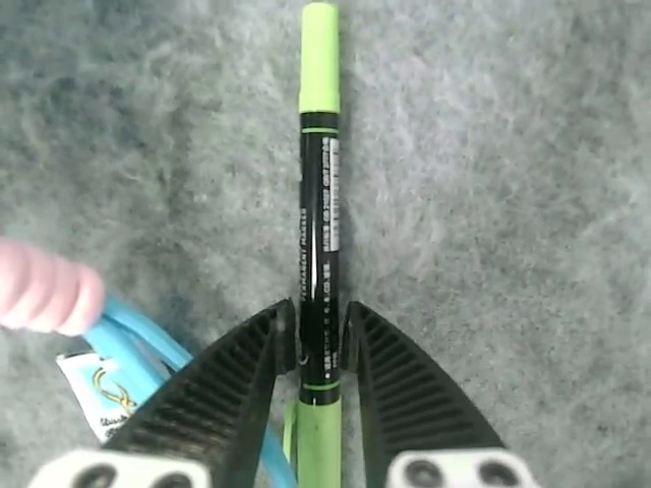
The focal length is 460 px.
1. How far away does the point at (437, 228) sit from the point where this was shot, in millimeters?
133 millimetres.
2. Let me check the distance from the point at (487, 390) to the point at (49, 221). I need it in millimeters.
134 millimetres.
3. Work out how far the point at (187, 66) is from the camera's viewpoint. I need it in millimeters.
127 millimetres.
